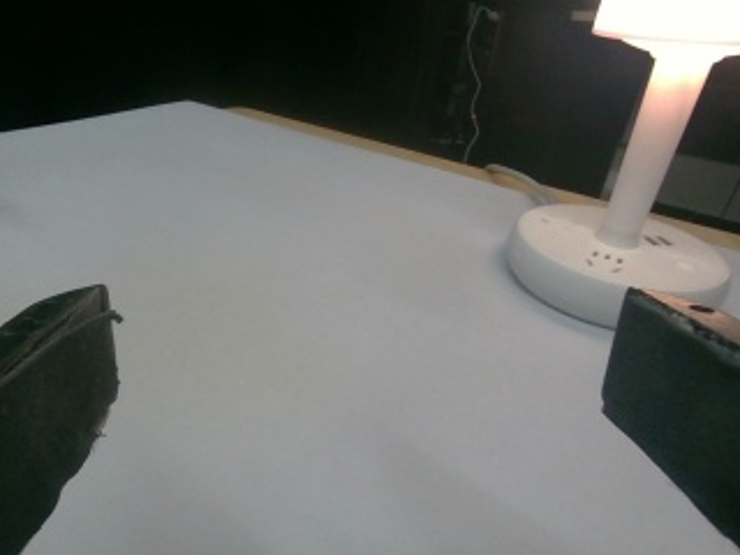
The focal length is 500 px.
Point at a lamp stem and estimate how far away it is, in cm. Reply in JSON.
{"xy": [681, 72], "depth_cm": 24.6}
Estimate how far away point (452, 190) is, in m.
0.45
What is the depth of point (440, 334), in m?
0.27
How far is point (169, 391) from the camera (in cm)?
22.0
